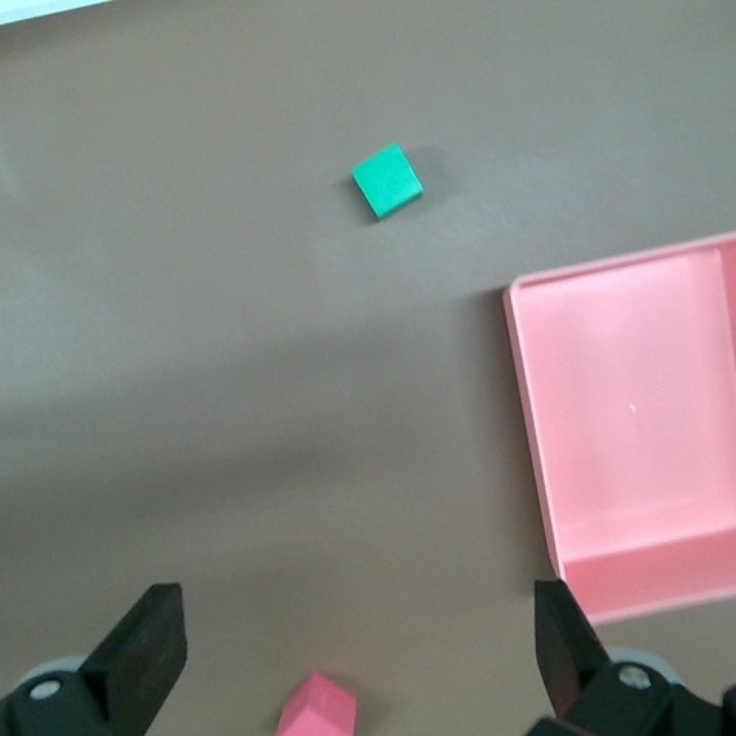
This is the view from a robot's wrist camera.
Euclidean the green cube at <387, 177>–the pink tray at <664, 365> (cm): 33.7
